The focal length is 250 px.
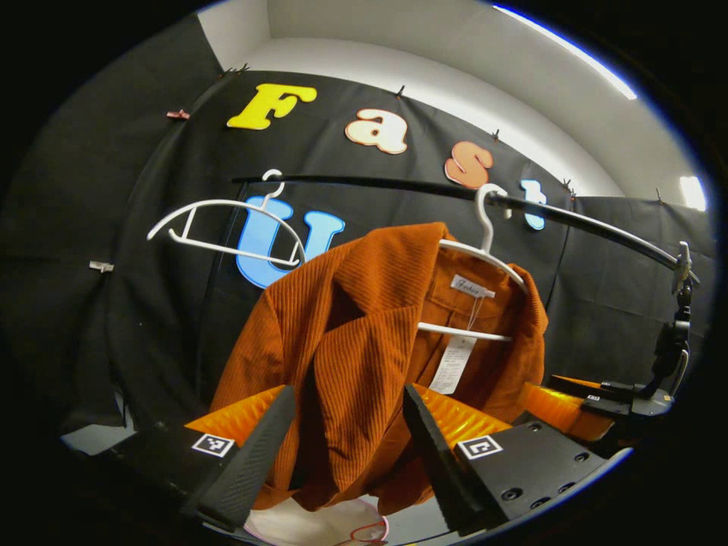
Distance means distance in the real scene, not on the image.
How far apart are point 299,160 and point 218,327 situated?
70.7 centimetres

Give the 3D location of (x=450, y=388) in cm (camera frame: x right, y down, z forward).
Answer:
(11.2, 16.5, 26.2)

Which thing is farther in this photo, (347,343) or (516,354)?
(516,354)

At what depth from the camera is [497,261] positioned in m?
0.246

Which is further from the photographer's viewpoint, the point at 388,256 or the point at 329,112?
the point at 329,112

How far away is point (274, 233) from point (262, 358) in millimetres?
585

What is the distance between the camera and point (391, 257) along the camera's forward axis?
0.647 feet

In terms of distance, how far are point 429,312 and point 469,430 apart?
168 mm

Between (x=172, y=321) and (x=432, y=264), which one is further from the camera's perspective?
(x=172, y=321)

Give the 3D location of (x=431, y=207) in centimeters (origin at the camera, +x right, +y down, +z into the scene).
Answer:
(24.3, -26.4, 81.0)

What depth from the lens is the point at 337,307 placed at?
0.193m

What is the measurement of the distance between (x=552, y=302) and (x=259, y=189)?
1250 mm

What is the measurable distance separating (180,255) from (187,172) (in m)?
0.362

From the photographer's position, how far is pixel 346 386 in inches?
6.70

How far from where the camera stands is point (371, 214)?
0.771 m

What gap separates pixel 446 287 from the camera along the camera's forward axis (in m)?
0.246

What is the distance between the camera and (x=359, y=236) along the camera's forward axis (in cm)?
75.8

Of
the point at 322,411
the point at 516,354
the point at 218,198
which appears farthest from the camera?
the point at 218,198

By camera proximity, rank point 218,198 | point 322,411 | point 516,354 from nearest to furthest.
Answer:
point 322,411
point 516,354
point 218,198

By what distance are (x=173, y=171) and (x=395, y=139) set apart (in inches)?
34.87

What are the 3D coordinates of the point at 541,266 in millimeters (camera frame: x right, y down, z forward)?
(754, -34, 831)

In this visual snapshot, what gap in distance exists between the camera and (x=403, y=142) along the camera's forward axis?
2.627ft

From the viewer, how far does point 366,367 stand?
172 mm
